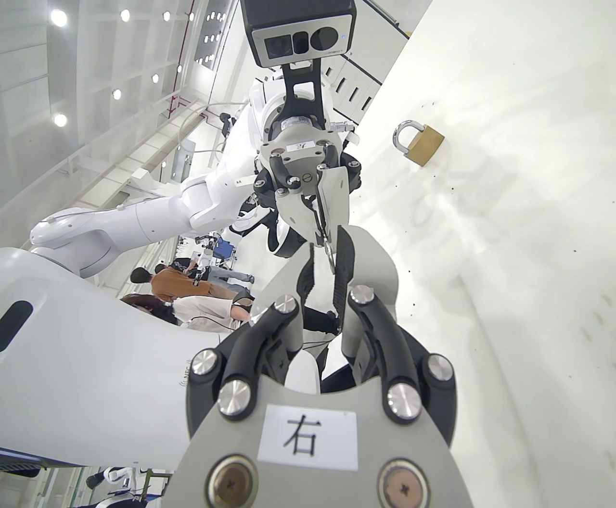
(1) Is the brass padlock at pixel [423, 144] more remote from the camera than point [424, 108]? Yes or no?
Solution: no
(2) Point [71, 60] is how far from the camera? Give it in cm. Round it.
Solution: 253 centimetres
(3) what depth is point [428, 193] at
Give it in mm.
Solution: 282 millimetres
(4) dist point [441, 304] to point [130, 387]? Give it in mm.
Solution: 404 millimetres
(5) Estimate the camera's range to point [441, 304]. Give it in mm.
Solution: 222 millimetres
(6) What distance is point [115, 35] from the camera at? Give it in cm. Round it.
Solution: 298 centimetres
